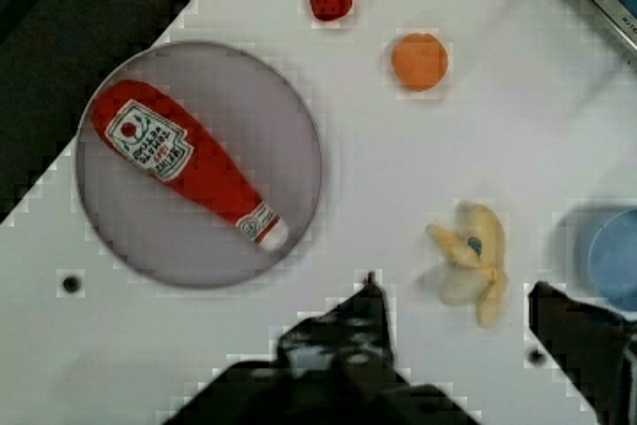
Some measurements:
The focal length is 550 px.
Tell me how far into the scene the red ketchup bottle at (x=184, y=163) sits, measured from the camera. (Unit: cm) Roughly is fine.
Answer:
Somewhere near 53 centimetres.
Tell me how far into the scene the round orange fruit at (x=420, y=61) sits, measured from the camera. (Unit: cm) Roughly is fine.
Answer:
Somewhere near 58 centimetres.
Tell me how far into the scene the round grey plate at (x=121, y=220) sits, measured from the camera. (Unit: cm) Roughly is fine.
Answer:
Somewhere near 58 centimetres.
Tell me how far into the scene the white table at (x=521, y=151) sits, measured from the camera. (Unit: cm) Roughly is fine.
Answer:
Somewhere near 58 centimetres.
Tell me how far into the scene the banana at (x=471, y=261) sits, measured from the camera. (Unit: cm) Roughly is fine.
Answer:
Somewhere near 57 centimetres.
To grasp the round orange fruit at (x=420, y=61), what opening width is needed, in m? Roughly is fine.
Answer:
0.06 metres
